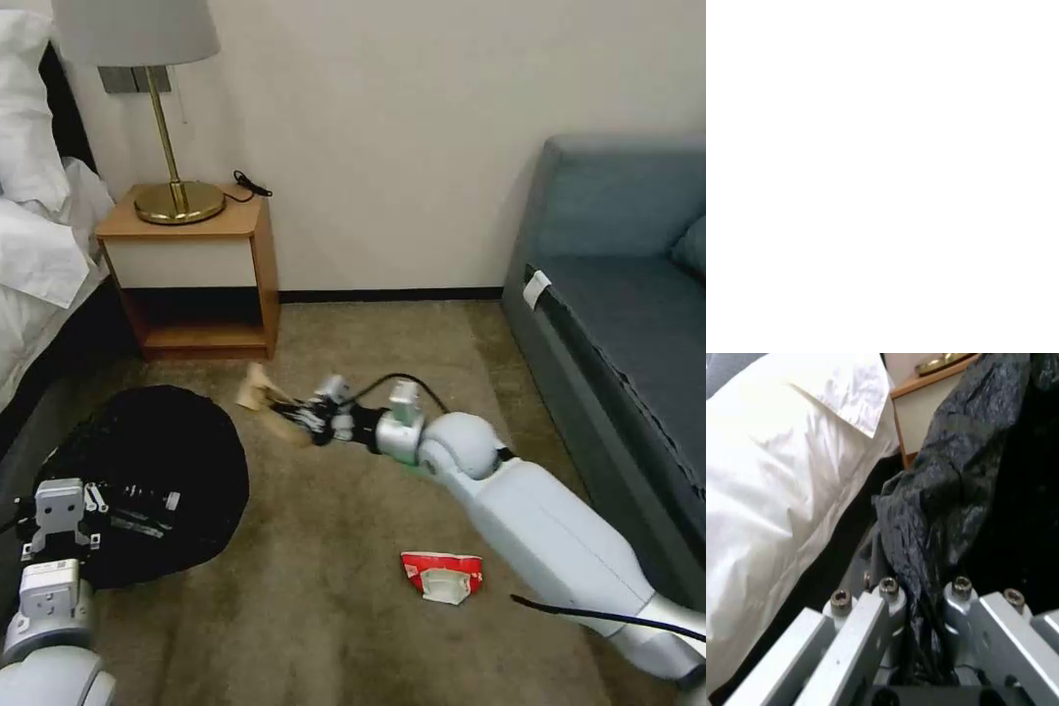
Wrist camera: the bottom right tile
From the look of it, the bag at (957, 481) is 4.4 inches from the camera.
In the real scene, pixel (960, 505) and the bag at (957, 481) are separated by 0.4 inches, point to point.
Comparing how far pixel (770, 634) and pixel (960, 505) are from the camera, the farther is pixel (770, 634).
